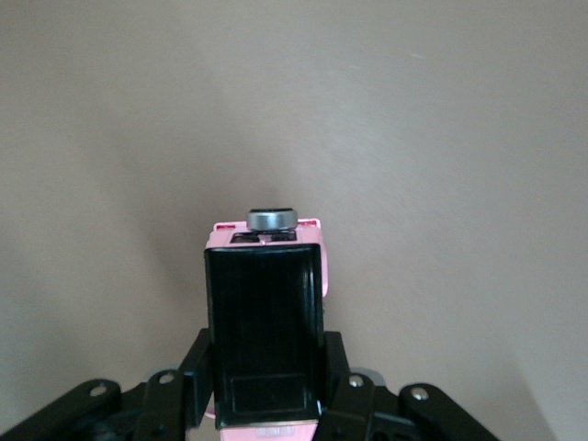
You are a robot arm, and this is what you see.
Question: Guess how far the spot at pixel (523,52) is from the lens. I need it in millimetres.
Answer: 236 mm

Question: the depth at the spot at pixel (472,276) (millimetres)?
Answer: 253 mm

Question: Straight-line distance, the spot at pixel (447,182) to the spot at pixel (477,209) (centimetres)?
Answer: 2.9 cm

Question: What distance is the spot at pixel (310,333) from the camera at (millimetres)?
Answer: 137 mm

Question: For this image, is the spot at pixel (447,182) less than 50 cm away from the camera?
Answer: yep

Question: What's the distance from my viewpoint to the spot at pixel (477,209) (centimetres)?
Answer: 24.8 cm

